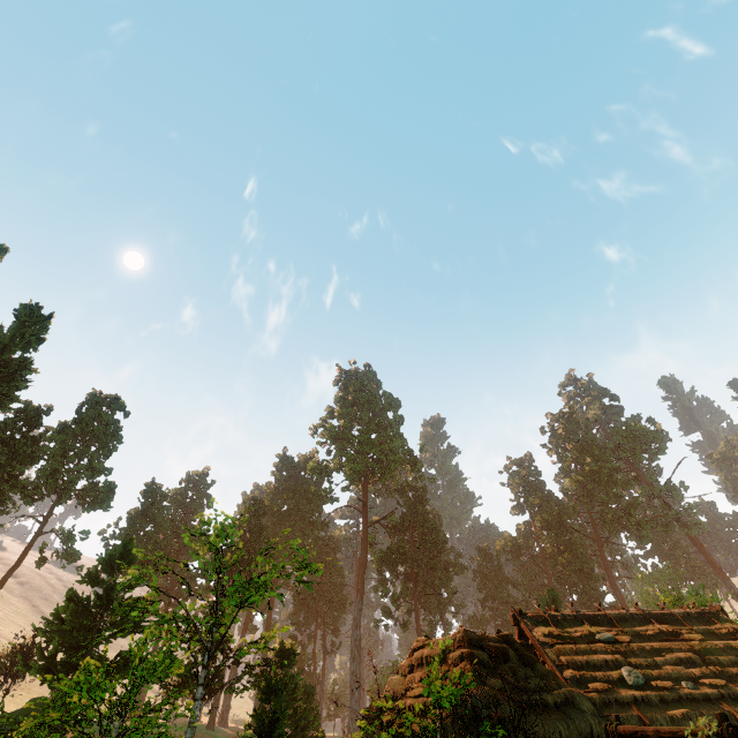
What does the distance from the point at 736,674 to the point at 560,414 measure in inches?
2091

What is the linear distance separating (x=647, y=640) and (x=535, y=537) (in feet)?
144

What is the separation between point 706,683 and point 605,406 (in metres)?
63.5

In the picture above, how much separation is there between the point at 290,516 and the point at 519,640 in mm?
42666

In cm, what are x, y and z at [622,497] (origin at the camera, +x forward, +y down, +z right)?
(5341, 1861, 3663)

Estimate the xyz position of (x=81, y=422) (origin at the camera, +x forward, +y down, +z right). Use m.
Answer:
(44.03, 6.40, -34.33)

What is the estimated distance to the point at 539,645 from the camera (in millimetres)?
18406

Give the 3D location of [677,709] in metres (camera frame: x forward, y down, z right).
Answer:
(15.19, 14.02, 12.70)

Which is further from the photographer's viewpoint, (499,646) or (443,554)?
(443,554)

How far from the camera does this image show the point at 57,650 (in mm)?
22344

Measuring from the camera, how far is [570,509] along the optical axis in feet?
189

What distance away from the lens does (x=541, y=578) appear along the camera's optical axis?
2388 inches

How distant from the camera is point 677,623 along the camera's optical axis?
67.2 ft

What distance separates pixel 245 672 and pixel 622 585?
201 feet

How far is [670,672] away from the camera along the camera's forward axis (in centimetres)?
1695

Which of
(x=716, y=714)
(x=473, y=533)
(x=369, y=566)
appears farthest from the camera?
(x=473, y=533)

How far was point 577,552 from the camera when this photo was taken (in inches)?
2044

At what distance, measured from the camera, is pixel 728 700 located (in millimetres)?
15773

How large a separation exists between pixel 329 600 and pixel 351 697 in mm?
13434

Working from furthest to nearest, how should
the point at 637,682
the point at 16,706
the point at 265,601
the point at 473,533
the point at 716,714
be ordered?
1. the point at 473,533
2. the point at 265,601
3. the point at 16,706
4. the point at 637,682
5. the point at 716,714

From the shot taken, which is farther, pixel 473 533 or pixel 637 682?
pixel 473 533

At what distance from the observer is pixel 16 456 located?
36.1 meters
